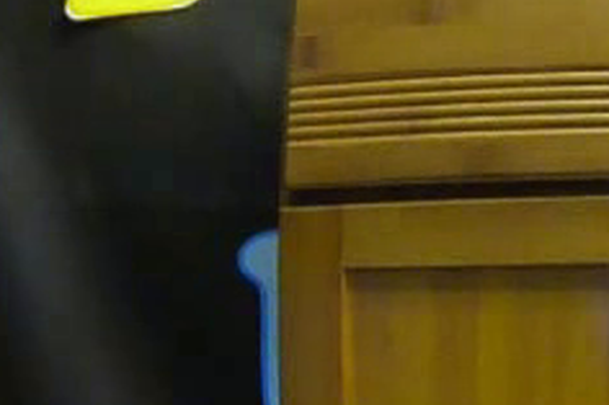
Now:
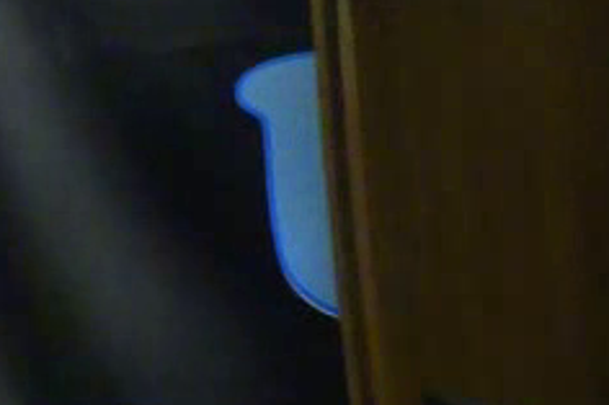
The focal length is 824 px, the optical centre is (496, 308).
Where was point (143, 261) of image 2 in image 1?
[139, 402]
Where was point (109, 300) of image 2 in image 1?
out of view
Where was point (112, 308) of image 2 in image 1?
out of view
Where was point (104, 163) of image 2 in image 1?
[110, 304]
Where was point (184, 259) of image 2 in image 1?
[178, 404]
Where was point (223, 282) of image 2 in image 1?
out of view
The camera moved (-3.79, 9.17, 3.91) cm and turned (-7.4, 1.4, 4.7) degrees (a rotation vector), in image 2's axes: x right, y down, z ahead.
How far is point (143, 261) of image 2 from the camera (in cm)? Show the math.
In image 1: (139, 402)
Lens distortion: too large to triangulate
Depth by eye ≈ 77.3 cm
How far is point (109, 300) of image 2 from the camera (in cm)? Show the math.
In image 1: out of view, so can't triangulate
Depth by eye ≈ 77.5 cm
